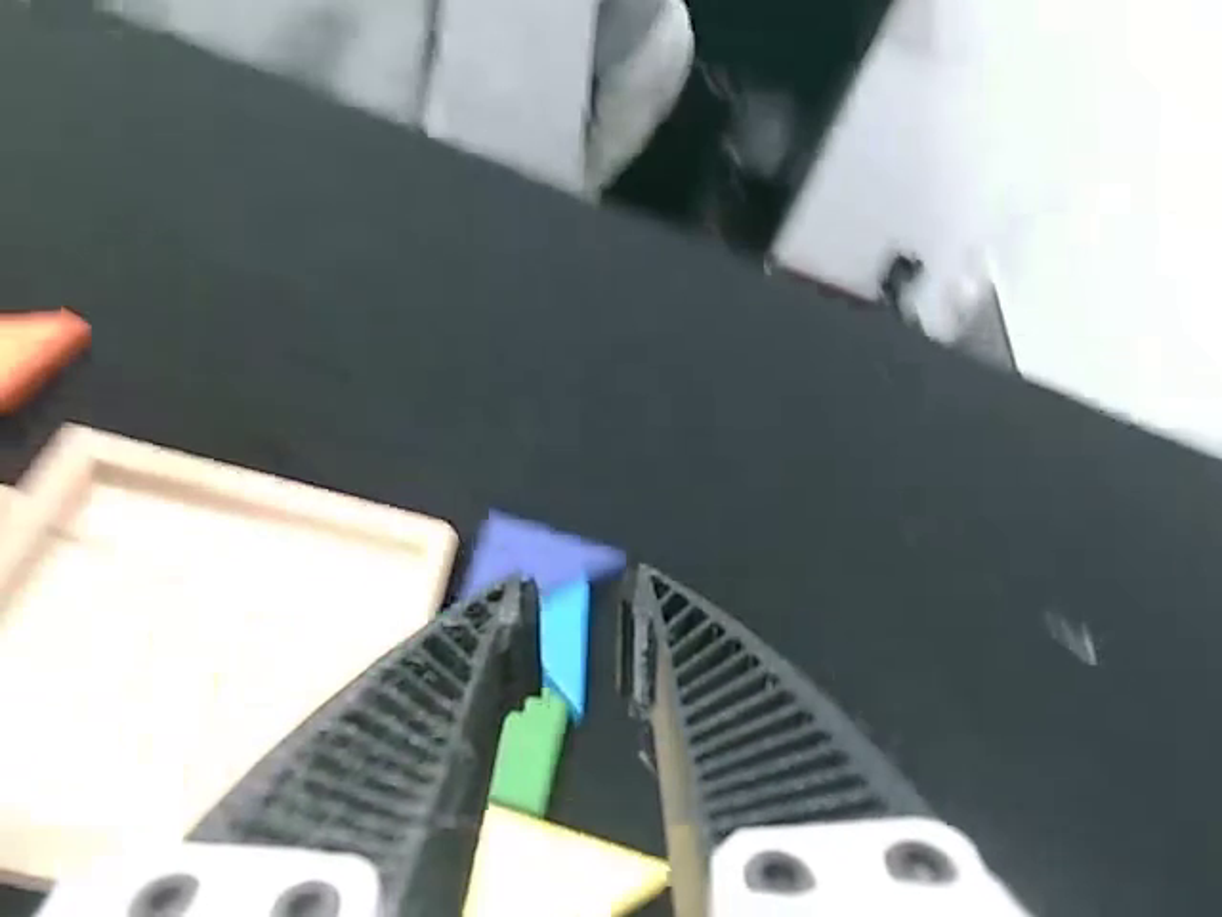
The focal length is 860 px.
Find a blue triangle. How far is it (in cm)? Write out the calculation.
Location: (566, 606)
Opposite edges: (565, 587), (565, 703)
Size in pixels = 703 − 587 = 116 px
True size ≈ 3.7 cm
Distance = focal length × true size ÷ size in pixels = 860 × 3.7 ÷ 116 = 27.4 cm
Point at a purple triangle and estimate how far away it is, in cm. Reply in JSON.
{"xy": [516, 545], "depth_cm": 28.4}
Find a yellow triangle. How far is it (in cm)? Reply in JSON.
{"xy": [537, 868], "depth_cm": 22.3}
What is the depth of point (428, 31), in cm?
67.0
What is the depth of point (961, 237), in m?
1.465
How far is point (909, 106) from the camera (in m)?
1.384
